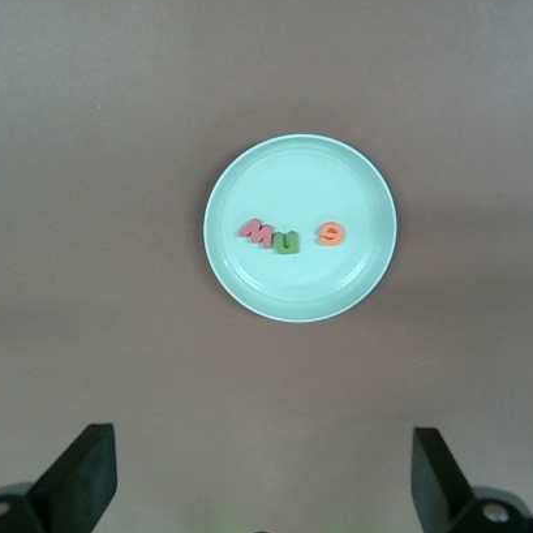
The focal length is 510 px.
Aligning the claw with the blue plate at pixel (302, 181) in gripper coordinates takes 1.6 centimetres to the right and 9.3 centimetres up.
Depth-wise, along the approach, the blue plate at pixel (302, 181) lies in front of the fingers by 37.2 centimetres.
